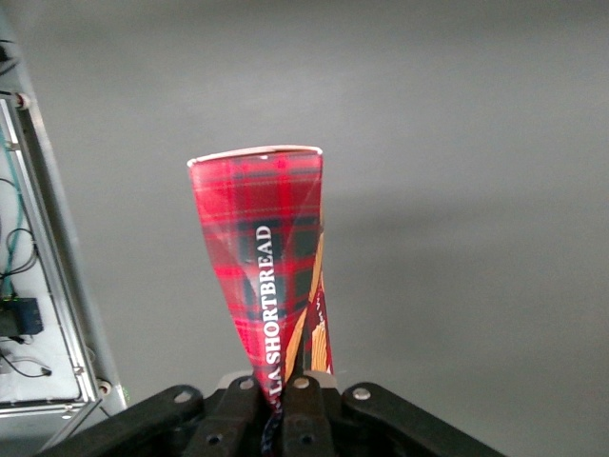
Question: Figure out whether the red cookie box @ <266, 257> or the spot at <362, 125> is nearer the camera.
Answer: The red cookie box @ <266, 257>, it seems.

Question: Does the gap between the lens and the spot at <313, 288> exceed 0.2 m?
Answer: No

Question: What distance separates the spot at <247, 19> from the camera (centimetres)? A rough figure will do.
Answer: About 49 cm from the camera.

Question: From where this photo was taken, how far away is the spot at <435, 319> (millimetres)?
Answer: About 568 mm.

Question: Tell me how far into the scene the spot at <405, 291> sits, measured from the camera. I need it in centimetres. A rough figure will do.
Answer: Somewhere near 56 cm.

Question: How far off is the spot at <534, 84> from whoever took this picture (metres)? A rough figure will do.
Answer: Looks like 0.48 m.

